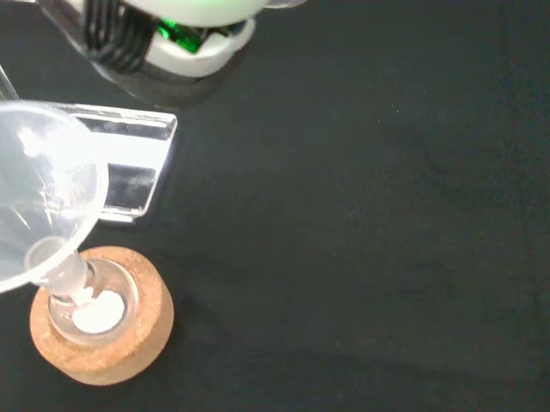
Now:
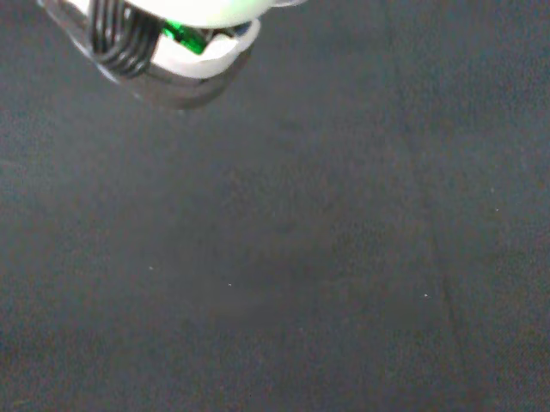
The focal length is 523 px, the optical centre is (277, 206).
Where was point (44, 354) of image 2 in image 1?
[262, 276]
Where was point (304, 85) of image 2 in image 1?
[453, 139]
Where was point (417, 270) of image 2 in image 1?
[522, 278]
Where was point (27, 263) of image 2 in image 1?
[250, 216]
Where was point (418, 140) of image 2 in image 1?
[532, 195]
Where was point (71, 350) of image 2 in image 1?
[281, 277]
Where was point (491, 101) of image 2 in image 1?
out of view
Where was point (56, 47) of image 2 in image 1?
[269, 71]
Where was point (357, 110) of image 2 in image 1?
[490, 164]
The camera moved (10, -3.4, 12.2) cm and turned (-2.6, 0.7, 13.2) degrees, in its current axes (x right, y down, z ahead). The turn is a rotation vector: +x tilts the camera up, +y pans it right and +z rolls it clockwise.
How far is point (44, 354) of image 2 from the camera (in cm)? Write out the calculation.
Same point in image 1: (262, 276)
Lens distortion: small
Without the rotation = (262, 276) rotated by (2.6, -0.7, -13.2) degrees = (269, 254)
Parallax in x = 269 − 44 = 225 px
Pixels from centre = 269 − 277 = -8 px
Depth = (focal length × move right − pixels from centre × move ahead) ÷ parallax = (523 × 10 − (-8) × 12.2) ÷ 225 = (5230 − (-97.6)) ÷ 225 = 5327.6 ÷ 225 = 23.7 cm
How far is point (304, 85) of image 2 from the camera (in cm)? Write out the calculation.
Same point in image 1: (453, 139)
Lens distortion: small
Without the rotation = (453, 139) rotated by (2.6, -0.7, -13.2) degrees = (425, 77)
Parallax in x = 425 − 304 = 121 px
Pixels from centre = 425 − 277 = 148 px
Depth = (focal length × move right − pixels from centre × move ahead) ÷ parallax = (523 × 10 − 148 × 12.2) ÷ 121 = (5230 − 1805.6) ÷ 121 = 3424.4 ÷ 121 = 28.3 cm
